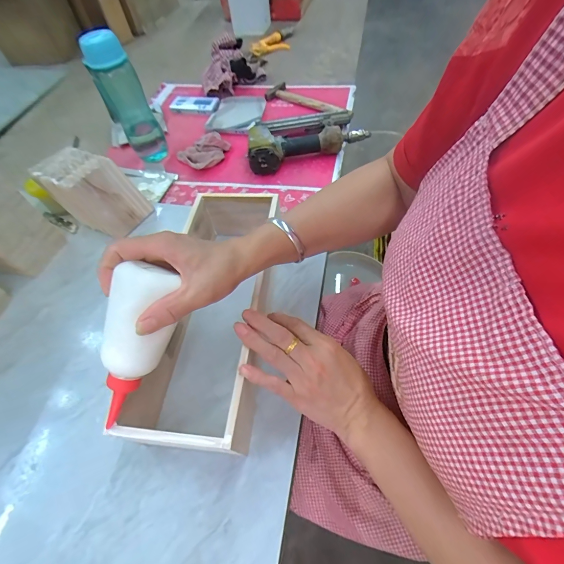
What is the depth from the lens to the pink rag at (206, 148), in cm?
68.9
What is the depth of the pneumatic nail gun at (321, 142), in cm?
66.4
